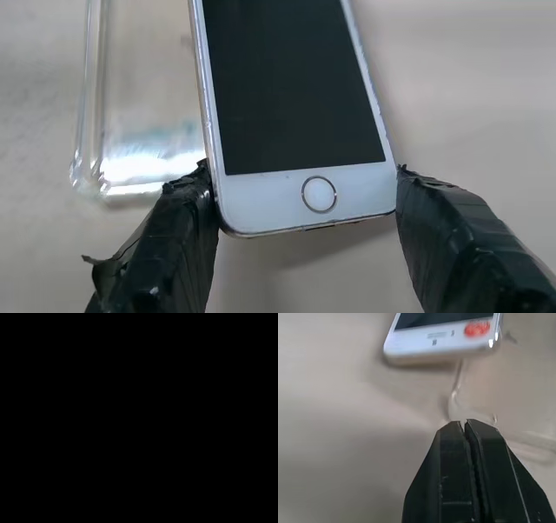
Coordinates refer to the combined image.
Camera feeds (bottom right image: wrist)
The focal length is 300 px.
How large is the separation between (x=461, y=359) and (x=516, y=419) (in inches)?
1.41

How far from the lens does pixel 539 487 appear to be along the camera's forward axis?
0.064m

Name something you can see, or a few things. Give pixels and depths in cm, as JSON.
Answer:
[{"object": "case", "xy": [551, 351], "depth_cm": 14.4}]

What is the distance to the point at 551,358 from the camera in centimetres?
14.1

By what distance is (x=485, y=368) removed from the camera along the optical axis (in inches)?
5.42

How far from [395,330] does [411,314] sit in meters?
0.012

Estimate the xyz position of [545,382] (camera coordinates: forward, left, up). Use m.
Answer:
(0.133, -0.059, 0.016)

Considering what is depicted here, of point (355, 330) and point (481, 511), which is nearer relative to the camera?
point (481, 511)

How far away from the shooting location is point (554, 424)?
0.122 meters

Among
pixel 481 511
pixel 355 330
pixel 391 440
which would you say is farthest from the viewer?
pixel 355 330

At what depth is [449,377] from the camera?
0.135 m

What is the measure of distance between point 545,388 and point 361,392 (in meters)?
0.083

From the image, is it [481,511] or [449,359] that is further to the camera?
[449,359]

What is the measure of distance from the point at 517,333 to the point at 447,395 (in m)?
0.053

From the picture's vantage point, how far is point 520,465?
68mm

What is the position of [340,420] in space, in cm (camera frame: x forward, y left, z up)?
(12.6, 3.1, -0.1)

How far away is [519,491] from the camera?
6.2cm

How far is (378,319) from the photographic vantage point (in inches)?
6.24
